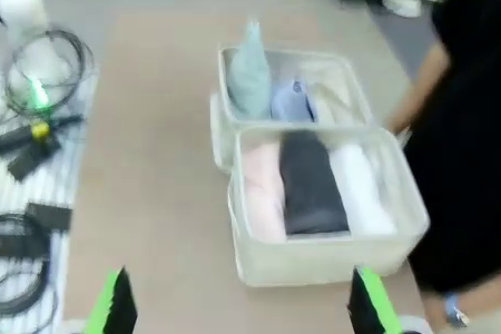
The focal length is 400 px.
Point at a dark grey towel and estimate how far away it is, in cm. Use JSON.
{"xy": [314, 210], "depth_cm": 56.5}
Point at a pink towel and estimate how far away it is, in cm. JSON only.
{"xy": [264, 193], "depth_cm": 64.3}
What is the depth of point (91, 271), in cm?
61.3
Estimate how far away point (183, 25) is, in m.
1.074
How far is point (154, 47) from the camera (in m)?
0.997
